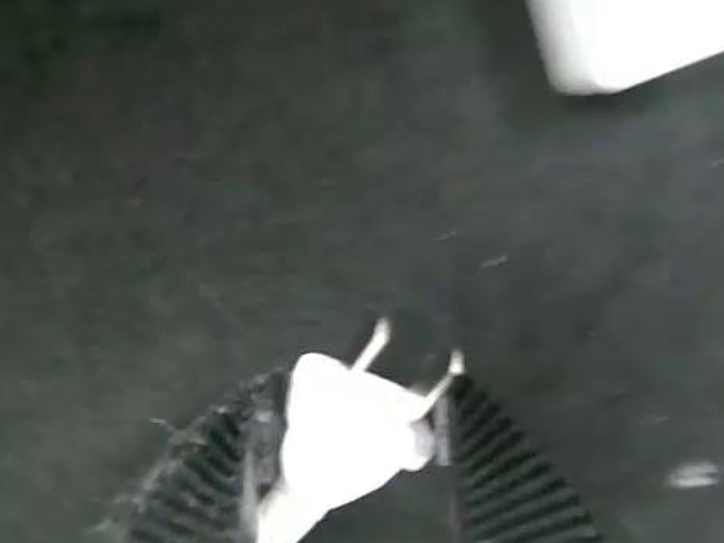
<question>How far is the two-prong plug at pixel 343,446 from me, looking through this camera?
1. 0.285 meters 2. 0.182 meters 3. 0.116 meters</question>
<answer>3. 0.116 meters</answer>
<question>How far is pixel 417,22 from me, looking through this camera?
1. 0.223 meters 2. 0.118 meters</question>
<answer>2. 0.118 meters</answer>
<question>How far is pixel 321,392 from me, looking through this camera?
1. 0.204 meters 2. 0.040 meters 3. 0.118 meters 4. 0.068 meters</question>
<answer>3. 0.118 meters</answer>
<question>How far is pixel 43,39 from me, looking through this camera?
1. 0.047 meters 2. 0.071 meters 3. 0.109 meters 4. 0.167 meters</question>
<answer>3. 0.109 meters</answer>
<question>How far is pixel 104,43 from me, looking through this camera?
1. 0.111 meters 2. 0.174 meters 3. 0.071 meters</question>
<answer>1. 0.111 meters</answer>
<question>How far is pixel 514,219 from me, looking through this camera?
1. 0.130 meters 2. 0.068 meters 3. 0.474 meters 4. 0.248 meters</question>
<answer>1. 0.130 meters</answer>
